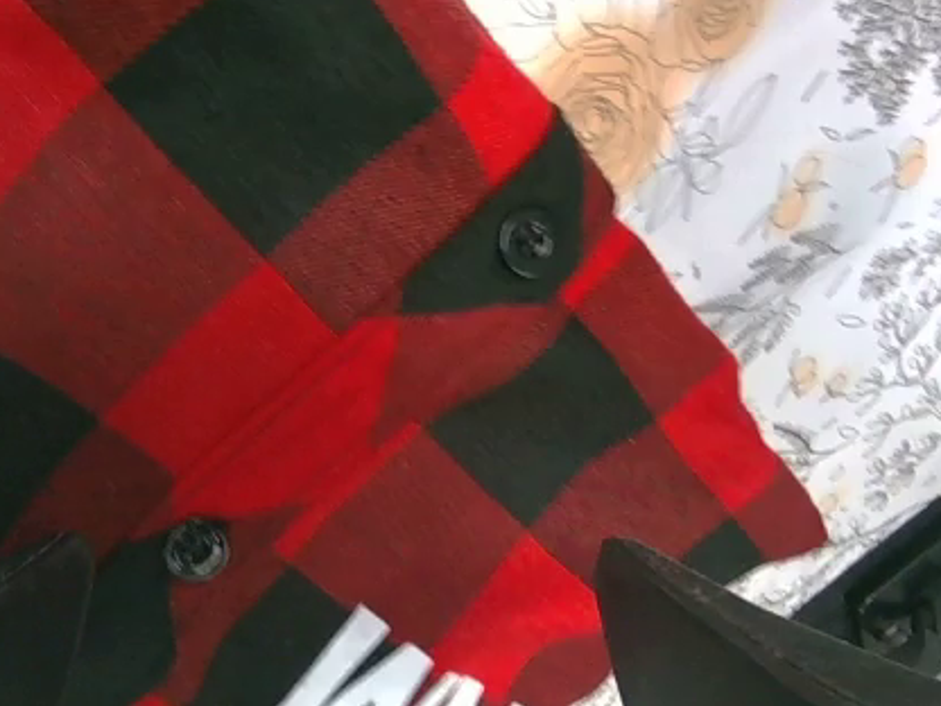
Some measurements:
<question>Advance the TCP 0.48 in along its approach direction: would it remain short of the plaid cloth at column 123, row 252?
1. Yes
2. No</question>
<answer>1.</answer>
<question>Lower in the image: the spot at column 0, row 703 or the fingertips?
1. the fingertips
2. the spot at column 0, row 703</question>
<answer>2.</answer>
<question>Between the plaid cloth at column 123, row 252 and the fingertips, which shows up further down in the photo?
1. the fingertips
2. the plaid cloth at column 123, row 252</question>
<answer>1.</answer>
